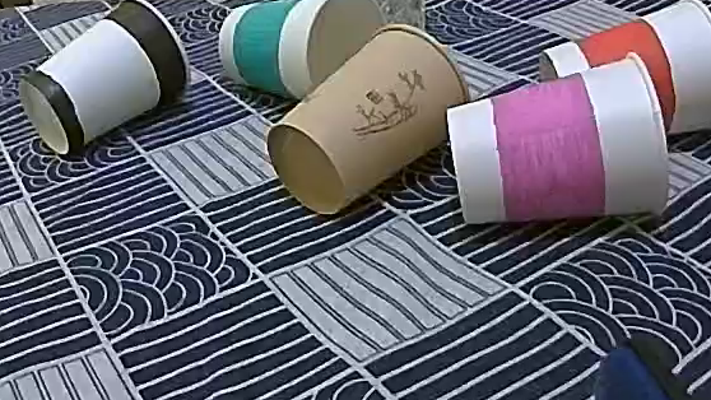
### Is the claim 'the black-banded white cup at (105, 80) is not on the left side of the photo' correct?
No

### Going by the picture, should the pink cup at (560, 159) be shifted left or right to make it more off-centre?
Right

### Is the strip of image to the left of the black-banded white cup at (105, 80) narrower than the strip to its right?
Yes

### If we want the teal cup at (291, 42) and the pink cup at (560, 159) less likely to touch, which way should the teal cup at (291, 42) be nudged sideways in the picture, right or left?
Left

### Which direction should the pink cup at (560, 159) be pushed, toward the camera or away from the camera, so it ends up the same distance from the lens as the black-banded white cup at (105, 80)?
Away from the camera

